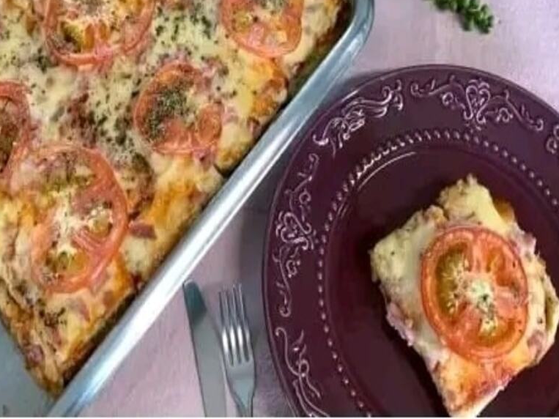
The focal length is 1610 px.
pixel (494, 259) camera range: 96.7 centimeters.
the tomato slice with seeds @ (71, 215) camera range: 93.7 centimeters.
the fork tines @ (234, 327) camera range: 98.8 centimeters.
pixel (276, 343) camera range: 96.3 centimeters.
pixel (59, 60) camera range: 97.3 centimeters.
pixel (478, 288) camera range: 94.7 centimeters.
